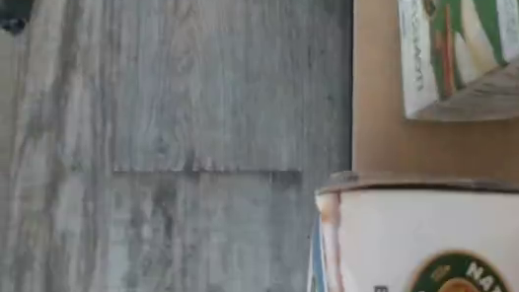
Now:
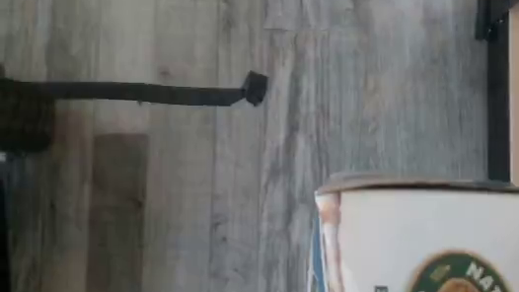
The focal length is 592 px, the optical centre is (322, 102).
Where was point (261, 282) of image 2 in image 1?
[8, 287]
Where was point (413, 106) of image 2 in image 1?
[244, 35]
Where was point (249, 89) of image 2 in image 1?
[7, 11]
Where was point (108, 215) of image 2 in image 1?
out of view
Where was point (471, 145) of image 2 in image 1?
[322, 90]
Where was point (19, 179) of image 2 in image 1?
out of view
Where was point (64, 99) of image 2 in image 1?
out of view
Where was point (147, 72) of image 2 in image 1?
out of view
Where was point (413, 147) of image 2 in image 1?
[241, 92]
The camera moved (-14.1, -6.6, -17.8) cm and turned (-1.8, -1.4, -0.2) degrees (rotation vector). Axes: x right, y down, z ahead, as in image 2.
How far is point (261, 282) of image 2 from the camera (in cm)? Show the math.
Same point in image 1: (8, 287)
Lens distortion: small
Without the rotation = (8, 287) rotated by (1.8, 1.4, 0.2) degrees = (28, 264)
Disparity in x = 28 - 261 = -233 px
Pixels from centre = 28 - 322 = -294 px
Depth = (focal length · move right - pixels from centre · move ahead) / disparity = (592 · (-14.1) - (-294) · (-17.8)) / (-233) = (-8347.2 - 5233.2) / (-233) = -13580.4 / (-233) = 58.3 cm
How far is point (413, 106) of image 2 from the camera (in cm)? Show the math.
Same point in image 1: (244, 35)
Lens distortion: small
Without the rotation = (244, 35) rotated by (1.8, 1.4, 0.2) degrees = (259, 16)
Disparity in x = 259 - 413 = -154 px
Pixels from centre = 259 - 322 = -63 px
Depth = (focal length · move right - pixels from centre · move ahead) / disparity = (592 · (-14.1) - (-63) · (-17.8)) / (-154) = (-8347.2 - 1121.4) / (-154) = -9468.6 / (-154) = 61.5 cm
